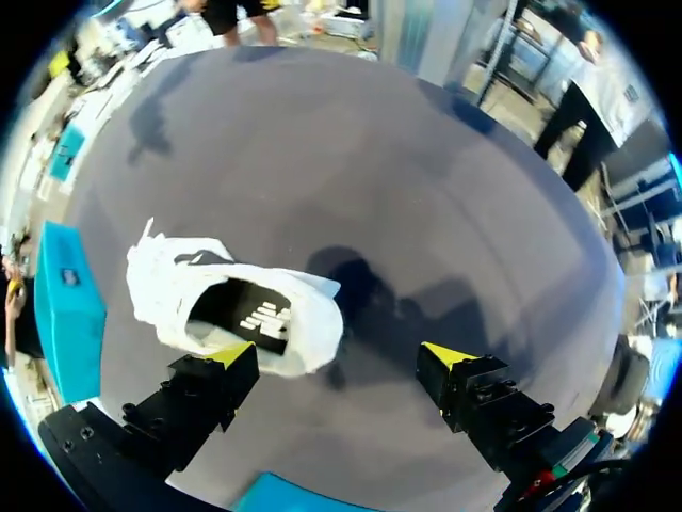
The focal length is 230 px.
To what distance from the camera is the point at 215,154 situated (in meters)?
0.265

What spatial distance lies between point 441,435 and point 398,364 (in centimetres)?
13.1

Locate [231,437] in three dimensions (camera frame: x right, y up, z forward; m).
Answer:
(-0.149, -0.244, 0.213)

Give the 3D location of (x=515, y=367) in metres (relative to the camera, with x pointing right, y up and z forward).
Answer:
(0.233, -0.140, 0.205)

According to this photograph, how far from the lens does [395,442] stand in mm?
203

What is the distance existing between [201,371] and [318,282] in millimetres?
172

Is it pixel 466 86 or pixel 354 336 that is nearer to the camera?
pixel 354 336

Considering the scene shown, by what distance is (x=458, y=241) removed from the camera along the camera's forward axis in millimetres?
231

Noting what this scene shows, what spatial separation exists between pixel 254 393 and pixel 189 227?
0.228m

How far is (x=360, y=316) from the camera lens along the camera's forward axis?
0.746 ft

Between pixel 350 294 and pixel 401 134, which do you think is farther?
pixel 401 134

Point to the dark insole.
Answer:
[255, 317]

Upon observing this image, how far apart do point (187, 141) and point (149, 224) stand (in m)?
0.151

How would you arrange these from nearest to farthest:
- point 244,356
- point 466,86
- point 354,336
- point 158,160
point 244,356
point 354,336
point 158,160
point 466,86

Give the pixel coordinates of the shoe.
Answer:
(229, 304)

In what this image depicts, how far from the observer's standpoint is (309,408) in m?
0.216

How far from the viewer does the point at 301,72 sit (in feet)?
0.919

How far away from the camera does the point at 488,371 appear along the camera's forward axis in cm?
6.1

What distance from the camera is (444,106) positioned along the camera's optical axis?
10.15 inches
